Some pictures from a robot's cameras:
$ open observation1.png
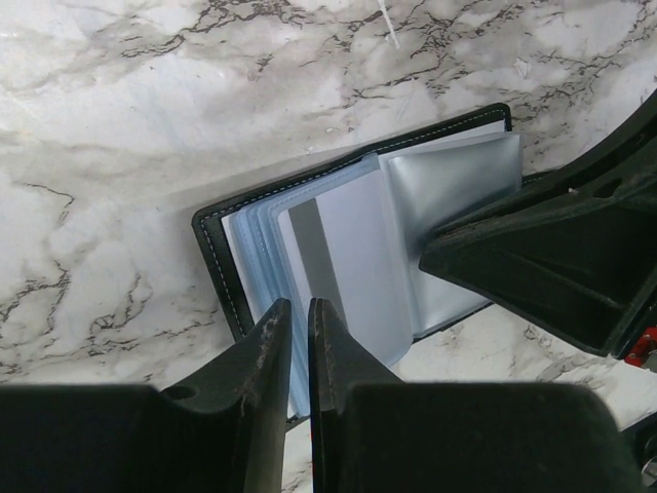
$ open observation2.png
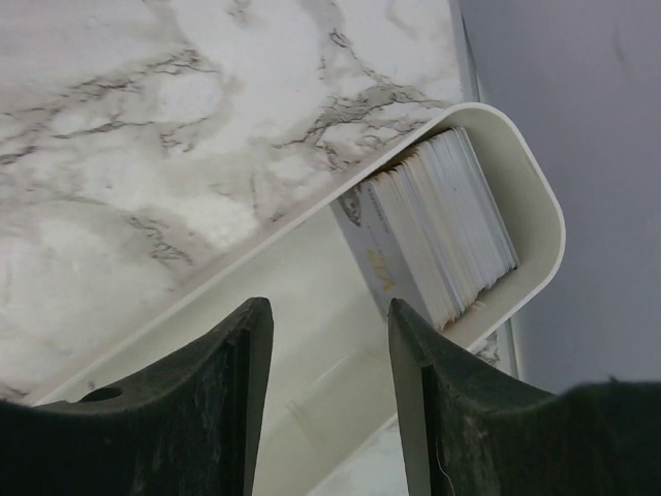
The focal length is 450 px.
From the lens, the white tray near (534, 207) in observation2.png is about 23.1cm away.
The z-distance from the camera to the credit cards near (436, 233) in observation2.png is 23.1cm.
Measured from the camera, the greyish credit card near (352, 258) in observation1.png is 18.6cm away.
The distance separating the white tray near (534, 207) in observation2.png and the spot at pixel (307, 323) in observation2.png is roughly 14.3cm.
